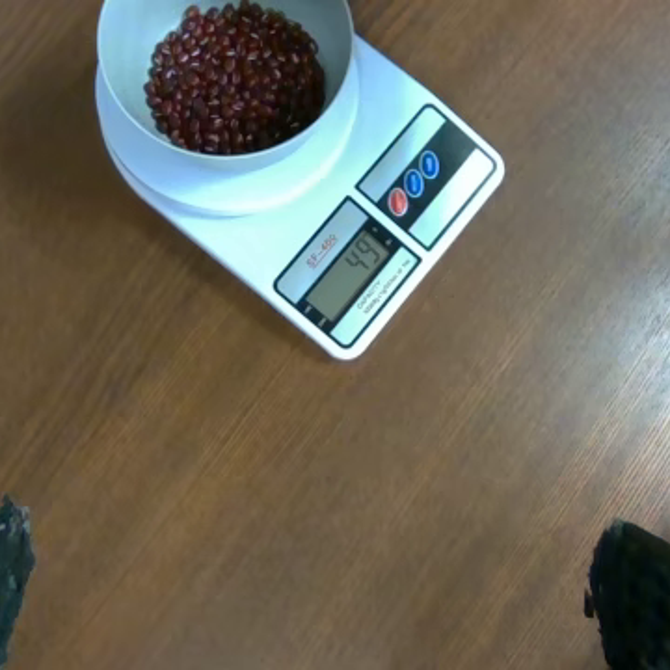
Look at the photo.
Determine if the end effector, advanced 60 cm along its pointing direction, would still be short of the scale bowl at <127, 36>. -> No
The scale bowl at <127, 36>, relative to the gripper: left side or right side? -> left
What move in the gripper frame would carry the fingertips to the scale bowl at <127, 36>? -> Left: 9.6 cm; up: 7.5 cm; forward: 26.2 cm
